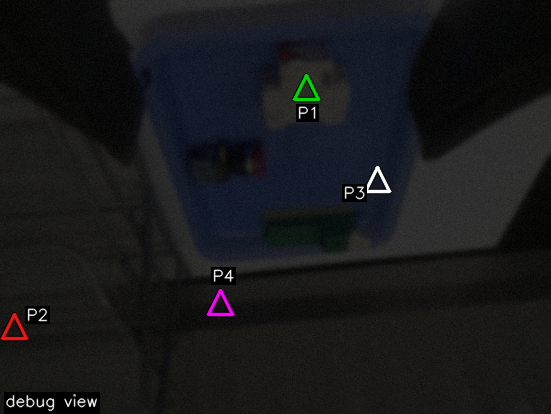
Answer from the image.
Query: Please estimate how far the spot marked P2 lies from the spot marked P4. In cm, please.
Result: 27.9 centimeters.
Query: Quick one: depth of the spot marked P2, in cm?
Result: 42.3 centimeters.
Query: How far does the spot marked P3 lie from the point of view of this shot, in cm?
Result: 52.6 centimeters.
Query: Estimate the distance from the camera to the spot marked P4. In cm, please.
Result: 64.1 centimeters.
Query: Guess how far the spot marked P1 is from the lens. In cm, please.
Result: 37.6 centimeters.
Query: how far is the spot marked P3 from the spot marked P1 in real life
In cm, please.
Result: 19.2 centimeters.
